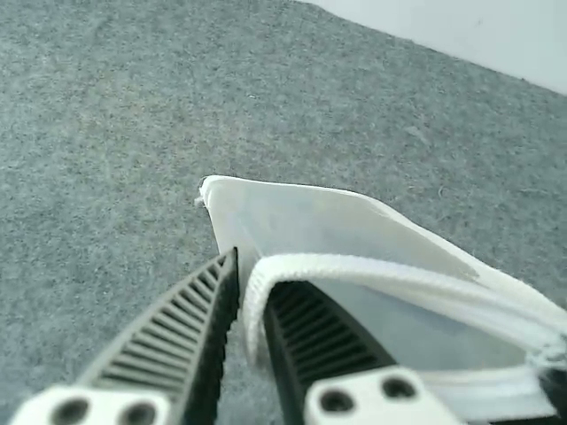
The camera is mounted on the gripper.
closest to cam between pixel (468, 213) and pixel (228, 290)? Answer: pixel (228, 290)
Pixel (12, 69) vs pixel (5, 412): is the first one nearer the camera? Yes or no? Answer: no
the depth at pixel (196, 163)? Measure in cm. Answer: approx. 30.8 centimetres
Need the closer of pixel (532, 261) and pixel (200, 346) to the camera. Answer: pixel (200, 346)
